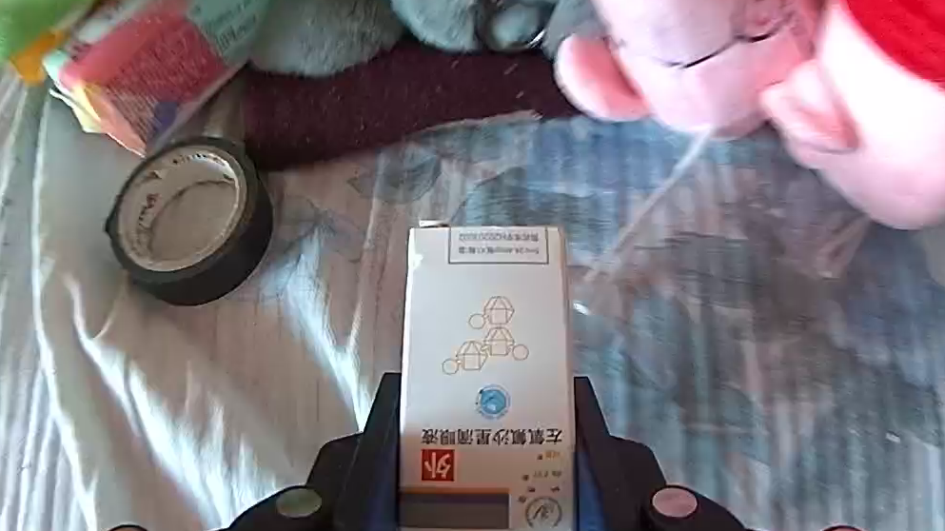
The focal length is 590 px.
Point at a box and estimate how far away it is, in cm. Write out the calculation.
Location: (484, 362)
Edge pixels: (401, 387), (573, 387)
Size in the image = 573 - 401 = 172 px
True size ≈ 2.9 cm
Distance from the camera = focal length · true size / size in the image = 590 · 2.9 / 172 = 9.9 cm
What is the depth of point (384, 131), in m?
0.17
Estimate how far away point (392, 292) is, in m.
0.14
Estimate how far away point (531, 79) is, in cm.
17.4
